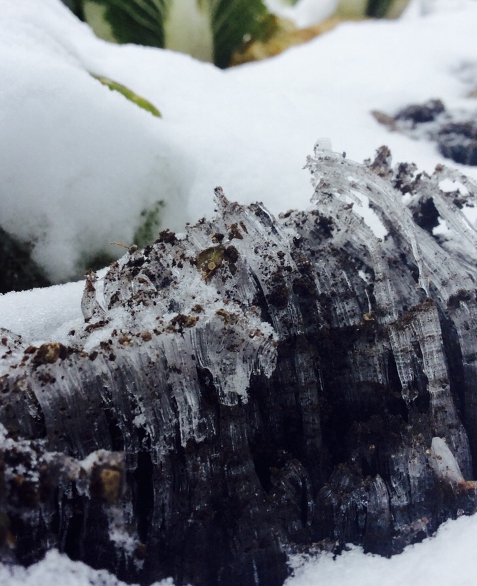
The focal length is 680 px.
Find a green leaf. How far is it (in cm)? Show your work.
Pixel: (128, 94)
Edges: (89, 73), (160, 114)
Size in pixels = √((160 − 89)² + (114 − 73)²) = 82 px
Real size ≈ 4.0 cm
Distance = focal length × real size / size in pixels = 680 × 4.0 / 82 = 33.2 cm
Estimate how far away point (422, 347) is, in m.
0.205
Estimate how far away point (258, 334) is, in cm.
18.5
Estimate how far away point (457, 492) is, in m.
0.199
